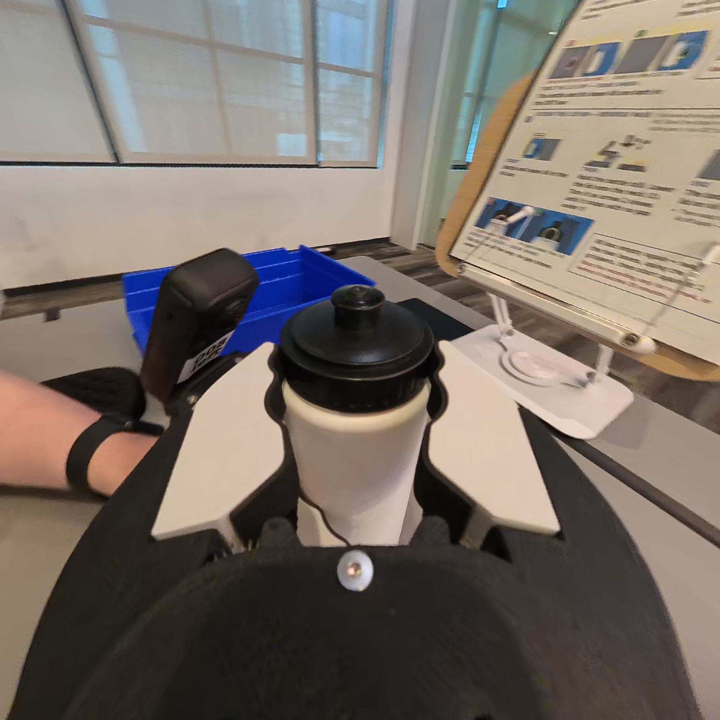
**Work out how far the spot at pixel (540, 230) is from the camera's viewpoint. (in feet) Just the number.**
1.1

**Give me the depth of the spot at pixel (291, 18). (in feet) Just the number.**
7.3

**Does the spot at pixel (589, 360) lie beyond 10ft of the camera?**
No

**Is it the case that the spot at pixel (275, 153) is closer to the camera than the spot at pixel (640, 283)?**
No

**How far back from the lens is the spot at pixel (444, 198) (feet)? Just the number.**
11.0

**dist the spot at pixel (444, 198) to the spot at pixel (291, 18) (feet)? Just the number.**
6.5

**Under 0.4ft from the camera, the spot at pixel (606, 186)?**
No

